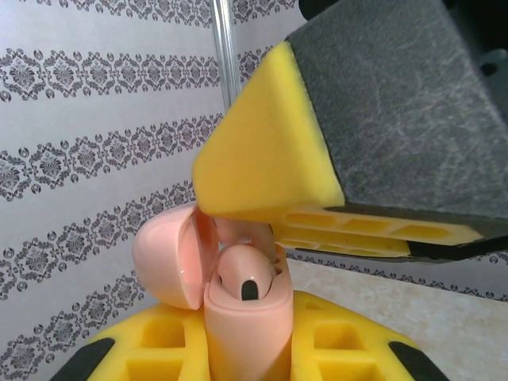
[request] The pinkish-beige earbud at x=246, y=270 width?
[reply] 1.3cm
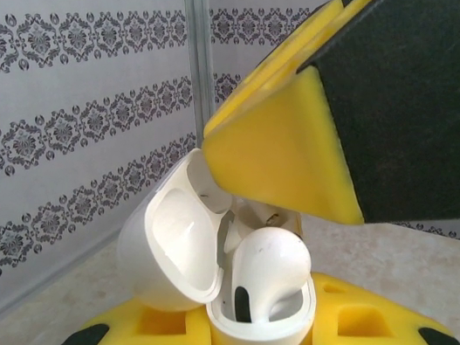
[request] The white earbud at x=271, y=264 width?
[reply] 1.5cm
